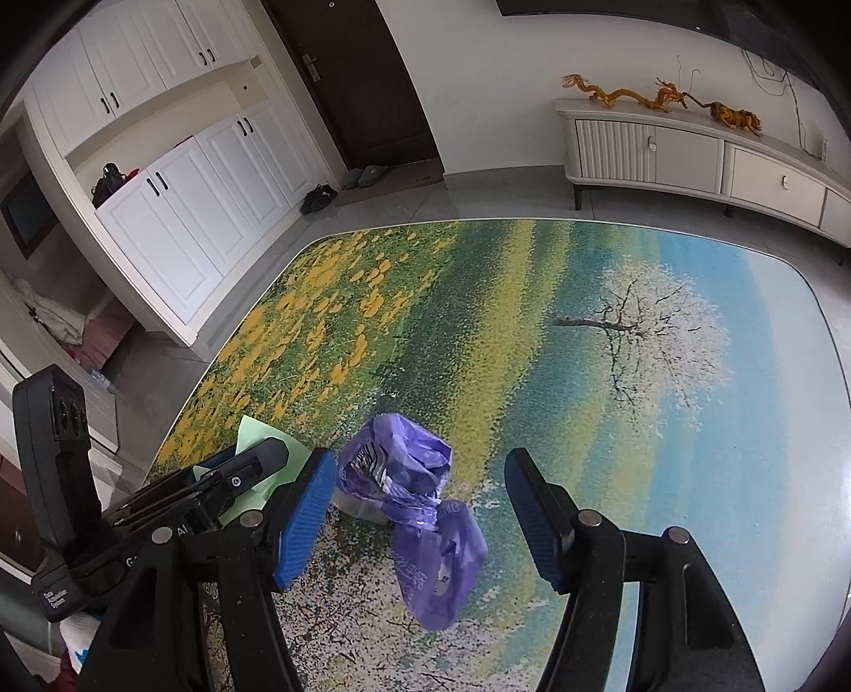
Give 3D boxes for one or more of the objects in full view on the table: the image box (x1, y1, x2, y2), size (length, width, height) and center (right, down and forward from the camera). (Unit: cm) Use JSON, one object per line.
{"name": "purple plastic bag", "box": [393, 499, 487, 630], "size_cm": [4.7, 4.0, 3.3], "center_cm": [0.9, 8.6, 11.1]}

